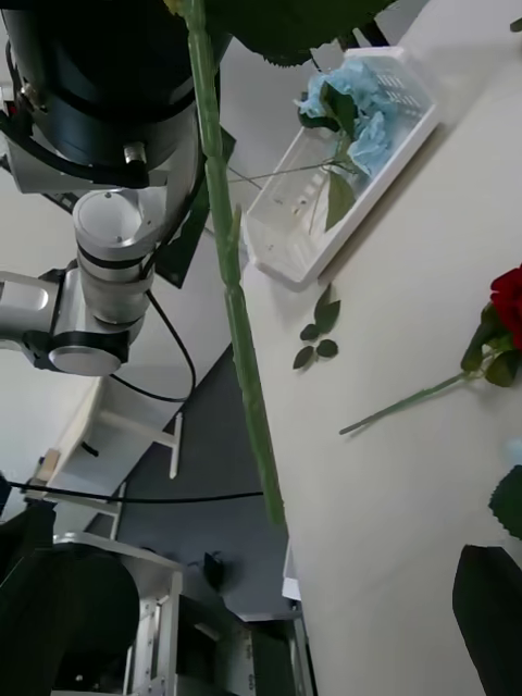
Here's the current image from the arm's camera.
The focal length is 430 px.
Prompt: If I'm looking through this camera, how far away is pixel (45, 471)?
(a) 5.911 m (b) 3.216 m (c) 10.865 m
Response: b

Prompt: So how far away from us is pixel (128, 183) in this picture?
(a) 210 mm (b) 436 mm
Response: a

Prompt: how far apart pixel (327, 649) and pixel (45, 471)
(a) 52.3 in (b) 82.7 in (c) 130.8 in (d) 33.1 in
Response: c

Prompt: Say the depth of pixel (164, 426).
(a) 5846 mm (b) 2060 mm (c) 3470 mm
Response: c

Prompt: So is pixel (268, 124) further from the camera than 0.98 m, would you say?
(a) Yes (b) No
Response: a

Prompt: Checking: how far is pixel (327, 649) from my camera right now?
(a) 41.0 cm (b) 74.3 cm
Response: a

